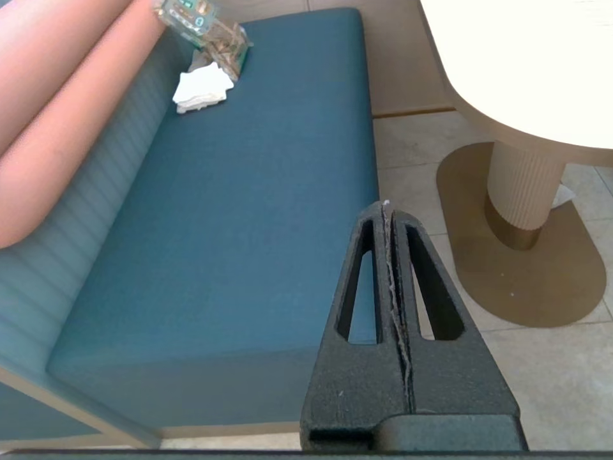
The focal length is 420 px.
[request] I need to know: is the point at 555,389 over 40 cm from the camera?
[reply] yes
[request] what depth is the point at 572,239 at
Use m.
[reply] 1.121 m
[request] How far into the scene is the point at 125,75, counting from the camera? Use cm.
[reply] 89.5 cm
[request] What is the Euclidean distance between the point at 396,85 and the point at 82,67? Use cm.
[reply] 110.7 cm
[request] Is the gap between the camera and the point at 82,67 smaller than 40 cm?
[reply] no
